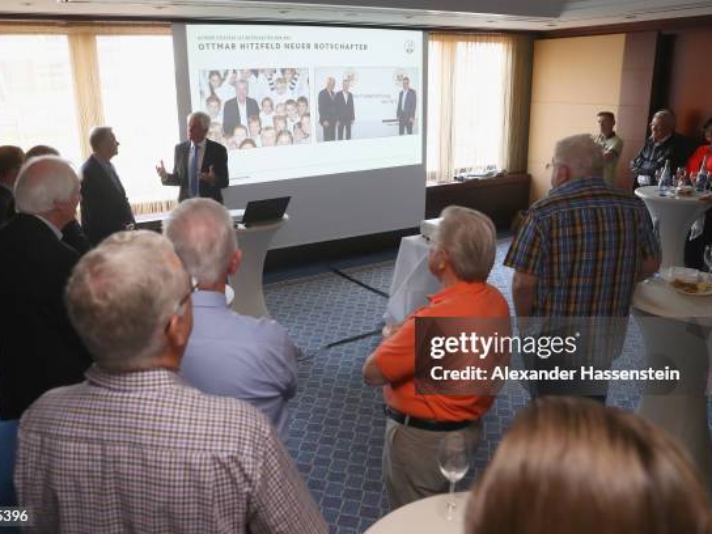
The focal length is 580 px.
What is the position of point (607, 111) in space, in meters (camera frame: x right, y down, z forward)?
(2.77, -1.71, 6.47)

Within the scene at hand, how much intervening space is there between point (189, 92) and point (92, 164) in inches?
55.0

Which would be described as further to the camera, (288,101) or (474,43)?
(474,43)

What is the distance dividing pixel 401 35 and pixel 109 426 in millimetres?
5853

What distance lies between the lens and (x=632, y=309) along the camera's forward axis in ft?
8.74

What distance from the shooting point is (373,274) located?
5990 mm

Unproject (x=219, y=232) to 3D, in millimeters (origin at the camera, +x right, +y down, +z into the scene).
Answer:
(-396, -100, 1679)

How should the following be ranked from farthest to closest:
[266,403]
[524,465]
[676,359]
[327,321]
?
1. [327,321]
2. [676,359]
3. [266,403]
4. [524,465]

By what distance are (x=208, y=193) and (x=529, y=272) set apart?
10.1ft

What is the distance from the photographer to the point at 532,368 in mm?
2801

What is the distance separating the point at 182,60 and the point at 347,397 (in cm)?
330

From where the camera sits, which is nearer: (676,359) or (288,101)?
(676,359)

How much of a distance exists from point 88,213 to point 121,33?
1.91 meters

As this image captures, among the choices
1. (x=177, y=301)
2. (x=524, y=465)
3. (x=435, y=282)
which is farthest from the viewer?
(x=435, y=282)

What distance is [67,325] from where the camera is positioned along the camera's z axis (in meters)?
2.32

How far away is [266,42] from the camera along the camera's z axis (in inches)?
211

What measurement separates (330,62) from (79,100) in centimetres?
234

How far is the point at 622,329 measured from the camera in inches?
101

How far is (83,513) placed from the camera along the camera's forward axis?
3.48 feet

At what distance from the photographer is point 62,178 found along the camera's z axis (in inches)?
91.1

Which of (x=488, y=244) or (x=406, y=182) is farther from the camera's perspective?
(x=406, y=182)

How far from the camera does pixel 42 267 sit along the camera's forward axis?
2.20 metres

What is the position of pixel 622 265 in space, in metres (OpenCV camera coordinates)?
(1.09, -0.01, 2.42)
